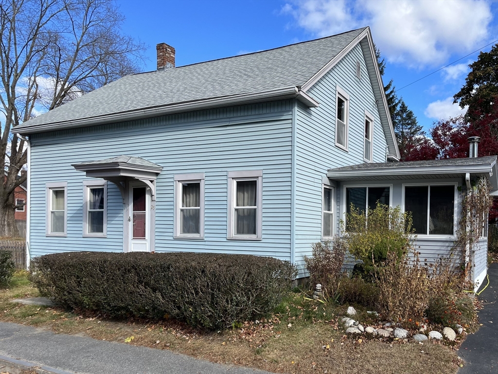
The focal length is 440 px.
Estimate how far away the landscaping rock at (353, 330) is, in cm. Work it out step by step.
Endpoints: (345, 332), (361, 331)
True size ≈ 25.9 cm
Apparent size = sqrt((361 - 345)^2 + (332 - 331)^2) = 16 px
Depth = focal length * true size / apparent size = 440 * 25.9 / 16 = 712.2 cm
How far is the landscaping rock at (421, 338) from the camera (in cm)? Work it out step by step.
Endpoints: (412, 338), (427, 338)
True size ≈ 22.9 cm
Apparent size = 427 - 412 = 15 px
Depth = focal length * true size / apparent size = 440 * 22.9 / 15 = 671.7 cm
